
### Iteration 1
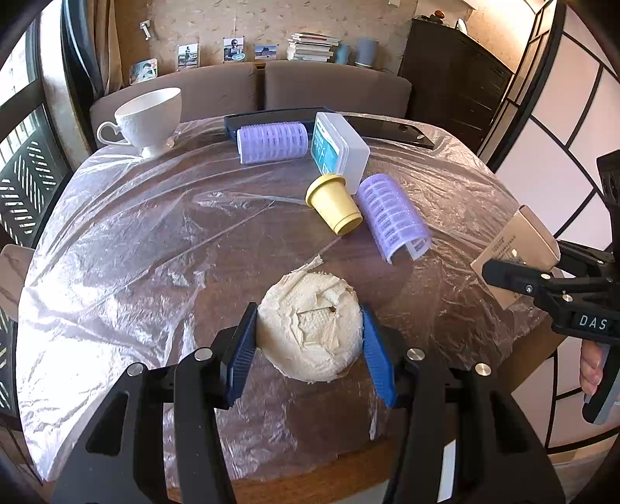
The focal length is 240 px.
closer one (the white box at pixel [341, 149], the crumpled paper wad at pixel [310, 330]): The crumpled paper wad

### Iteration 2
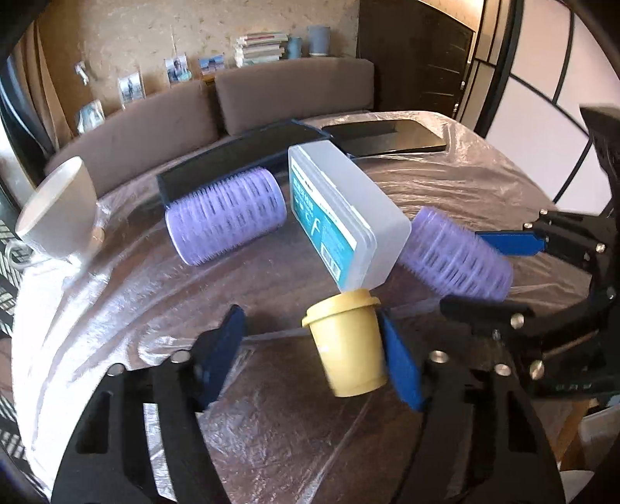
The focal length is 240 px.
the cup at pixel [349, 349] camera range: 8.6 centimetres
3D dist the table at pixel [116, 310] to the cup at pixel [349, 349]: 13.7 centimetres
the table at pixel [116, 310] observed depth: 11.0 centimetres
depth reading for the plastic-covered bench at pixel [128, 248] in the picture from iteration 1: 14.6 centimetres
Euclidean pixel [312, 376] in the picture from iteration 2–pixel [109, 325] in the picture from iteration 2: 12.5 centimetres
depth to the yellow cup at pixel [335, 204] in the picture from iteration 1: 16.5 centimetres
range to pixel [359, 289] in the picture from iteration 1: 15.3 centimetres
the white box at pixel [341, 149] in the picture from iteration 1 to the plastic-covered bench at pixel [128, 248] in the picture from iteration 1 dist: 18.1 centimetres
